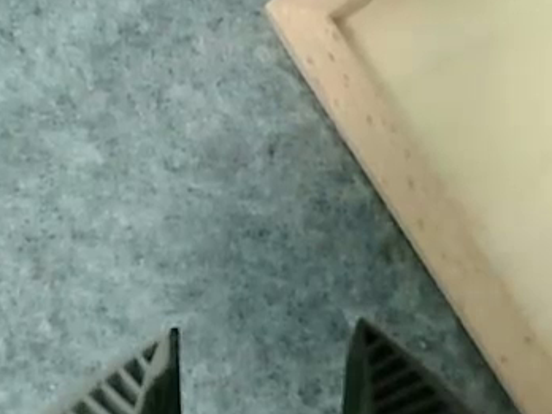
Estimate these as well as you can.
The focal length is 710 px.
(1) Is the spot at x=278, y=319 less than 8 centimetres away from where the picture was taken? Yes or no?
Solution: No.
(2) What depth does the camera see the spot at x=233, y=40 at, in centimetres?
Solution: 15.6
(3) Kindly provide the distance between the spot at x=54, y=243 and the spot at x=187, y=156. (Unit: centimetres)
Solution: 3.5
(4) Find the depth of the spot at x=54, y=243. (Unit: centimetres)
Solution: 15.5
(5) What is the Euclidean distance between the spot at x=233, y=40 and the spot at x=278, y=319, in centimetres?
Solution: 6.0
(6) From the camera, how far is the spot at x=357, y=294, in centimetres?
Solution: 15.0
